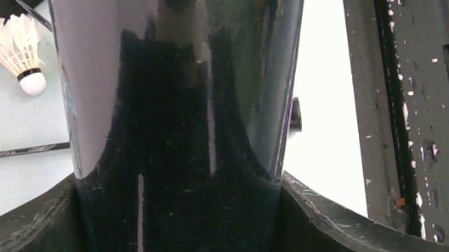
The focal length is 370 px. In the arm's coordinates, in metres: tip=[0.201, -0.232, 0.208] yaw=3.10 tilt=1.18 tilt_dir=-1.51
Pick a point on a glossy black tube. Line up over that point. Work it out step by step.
Glossy black tube: pixel (175, 10)
Going straight down, the gripper lands at: (182, 172)
Gap right in the image ≈ 0.019 m
Gap up in the image ≈ 0.016 m
Image right, in the arm's axes = (cos(yaw), sin(yaw)) = (cos(3.10), sin(3.10)) = (-0.999, 0.042)
Image up, in the arm's axes = (-sin(yaw), cos(yaw)) = (-0.042, -0.999)
Move = gap right × image right + gap up × image up = 0.019 × (-0.999, 0.042) + 0.016 × (-0.042, -0.999) = (-0.020, -0.015) m
Target = tip + move = (0.201, -0.232) + (-0.020, -0.015) = (0.181, -0.247) m
Distance to move = √((-0.020)² + (-0.015)²) = 0.025 m
Lined up before moving (within 0.02 m)? 0.025 ≥ 0.02, so no
